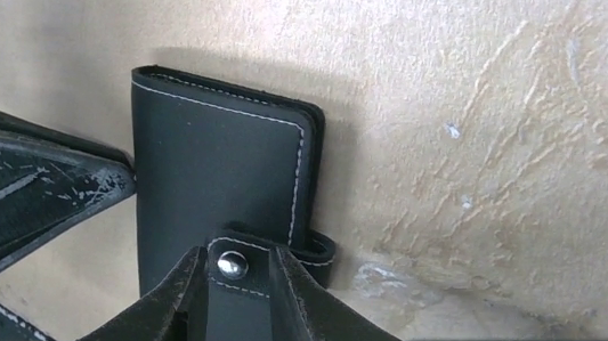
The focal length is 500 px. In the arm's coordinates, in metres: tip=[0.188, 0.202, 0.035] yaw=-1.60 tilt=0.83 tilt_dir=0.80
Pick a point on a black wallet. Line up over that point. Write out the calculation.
Black wallet: at (228, 138)
Where the gripper would land: (254, 245)
Offset right in the picture: about -0.014 m
Offset up in the picture: about 0.032 m
Picture right, in the arm's axes = (cos(yaw), sin(yaw)) = (cos(-1.60), sin(-1.60)) = (-0.029, -1.000)
Picture up, in the arm's axes = (-sin(yaw), cos(yaw)) = (1.000, -0.029)
Move = offset right * picture right + offset up * picture up = -0.014 * (-0.029, -1.000) + 0.032 * (1.000, -0.029) = (0.032, 0.013) m
Goal = tip + move = (0.188, 0.202) + (0.032, 0.013) = (0.220, 0.215) m
Length of the move = sqrt(0.032^2 + 0.013^2) = 0.035 m
Lined up to begin with (within 0.02 m)? 0.035 >= 0.02, so no
